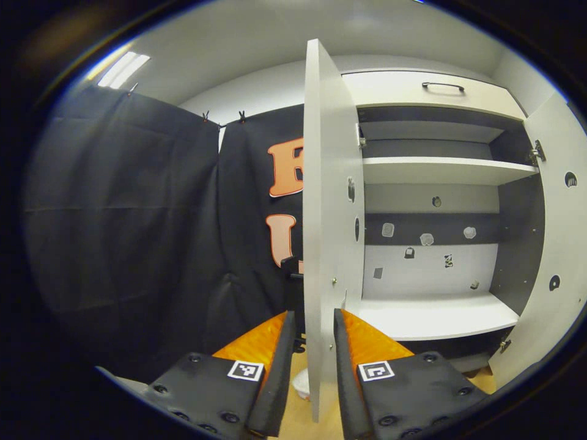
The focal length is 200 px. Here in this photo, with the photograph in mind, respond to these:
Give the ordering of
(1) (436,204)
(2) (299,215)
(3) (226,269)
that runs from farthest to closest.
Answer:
(3) (226,269)
(2) (299,215)
(1) (436,204)

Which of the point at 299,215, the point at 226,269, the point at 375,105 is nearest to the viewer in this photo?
the point at 375,105

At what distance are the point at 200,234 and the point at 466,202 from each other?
1.091 m

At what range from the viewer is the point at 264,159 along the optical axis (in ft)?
2.654

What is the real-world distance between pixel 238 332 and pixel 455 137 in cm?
141.3

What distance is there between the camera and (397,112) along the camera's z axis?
367 millimetres

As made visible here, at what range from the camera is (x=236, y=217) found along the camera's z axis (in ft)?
2.888

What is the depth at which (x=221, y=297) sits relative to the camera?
2.978 feet

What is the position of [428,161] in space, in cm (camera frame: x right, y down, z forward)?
(27.4, -14.1, 31.4)

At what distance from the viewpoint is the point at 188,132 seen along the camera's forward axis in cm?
91.5

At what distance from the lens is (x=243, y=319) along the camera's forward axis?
0.936 m

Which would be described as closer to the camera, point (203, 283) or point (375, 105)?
point (375, 105)

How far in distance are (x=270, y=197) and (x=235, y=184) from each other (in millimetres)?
211

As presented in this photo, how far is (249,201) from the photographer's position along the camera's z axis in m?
0.845

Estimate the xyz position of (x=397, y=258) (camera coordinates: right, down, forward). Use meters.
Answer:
(0.316, 0.136, 0.525)

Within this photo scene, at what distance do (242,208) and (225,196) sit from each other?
0.435 ft

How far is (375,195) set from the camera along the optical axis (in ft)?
1.816

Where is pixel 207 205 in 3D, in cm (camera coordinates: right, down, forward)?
(-43.7, -8.2, 92.3)

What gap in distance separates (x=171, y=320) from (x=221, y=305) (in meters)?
0.301

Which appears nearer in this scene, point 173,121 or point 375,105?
point 375,105

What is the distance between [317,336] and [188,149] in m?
1.141

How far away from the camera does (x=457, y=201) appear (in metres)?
0.411

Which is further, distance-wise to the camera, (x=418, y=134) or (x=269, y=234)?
(x=269, y=234)
